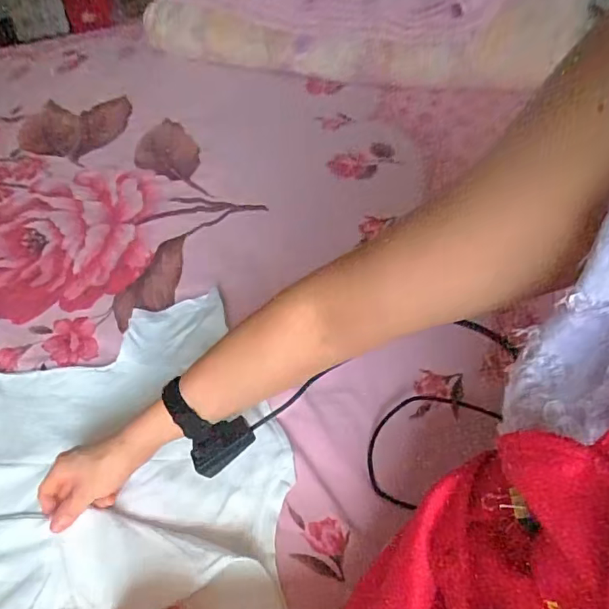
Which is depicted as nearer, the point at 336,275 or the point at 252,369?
the point at 336,275

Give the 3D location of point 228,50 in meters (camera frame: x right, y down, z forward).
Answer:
(-0.200, -0.587, 1.329)

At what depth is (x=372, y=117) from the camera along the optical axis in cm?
116.0

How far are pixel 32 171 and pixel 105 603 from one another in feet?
3.070

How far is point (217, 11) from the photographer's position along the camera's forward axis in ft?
4.279

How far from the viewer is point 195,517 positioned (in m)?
0.515

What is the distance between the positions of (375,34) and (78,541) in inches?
42.28

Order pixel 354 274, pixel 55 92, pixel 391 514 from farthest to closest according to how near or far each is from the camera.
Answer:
pixel 55 92
pixel 391 514
pixel 354 274

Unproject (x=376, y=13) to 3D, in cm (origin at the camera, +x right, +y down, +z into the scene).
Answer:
(12.2, -54.6, 113.4)

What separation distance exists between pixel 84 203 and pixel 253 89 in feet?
1.688

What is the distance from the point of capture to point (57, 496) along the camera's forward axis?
49.3cm

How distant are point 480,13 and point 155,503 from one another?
101.8cm

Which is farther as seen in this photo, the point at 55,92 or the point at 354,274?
the point at 55,92

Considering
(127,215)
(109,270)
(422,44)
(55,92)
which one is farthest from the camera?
(55,92)

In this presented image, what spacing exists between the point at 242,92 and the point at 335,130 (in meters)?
0.277

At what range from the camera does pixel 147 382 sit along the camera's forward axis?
66.6cm

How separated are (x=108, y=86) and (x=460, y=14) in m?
0.881

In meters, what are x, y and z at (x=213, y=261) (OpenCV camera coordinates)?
(-0.155, -0.063, 0.832)

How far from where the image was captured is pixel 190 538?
1.584 feet

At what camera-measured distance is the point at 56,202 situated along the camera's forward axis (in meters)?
0.978

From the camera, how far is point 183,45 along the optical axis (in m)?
1.402

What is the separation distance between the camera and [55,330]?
73.2 centimetres
